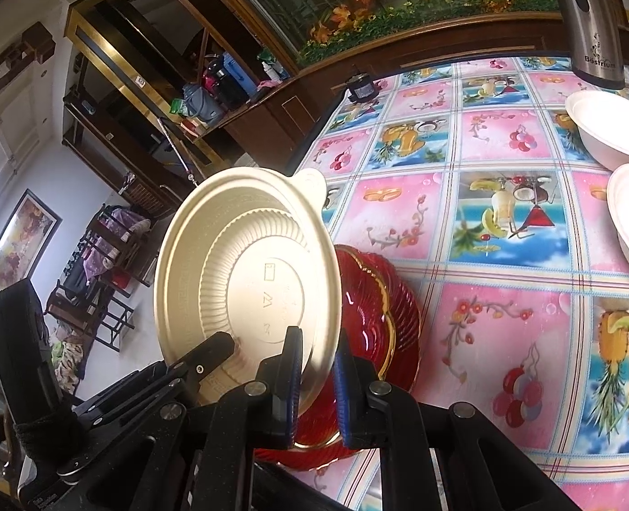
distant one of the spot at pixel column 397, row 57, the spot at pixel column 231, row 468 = the spot at pixel column 397, row 57
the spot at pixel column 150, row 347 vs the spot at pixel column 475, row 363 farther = the spot at pixel column 150, row 347
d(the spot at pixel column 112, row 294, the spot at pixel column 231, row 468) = 374.6 cm
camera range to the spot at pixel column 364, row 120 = 49.1 cm
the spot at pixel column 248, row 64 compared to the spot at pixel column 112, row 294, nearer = the spot at pixel column 248, row 64
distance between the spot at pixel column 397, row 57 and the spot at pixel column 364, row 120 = 89.1 cm
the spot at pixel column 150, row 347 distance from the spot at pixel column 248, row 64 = 226.4 cm
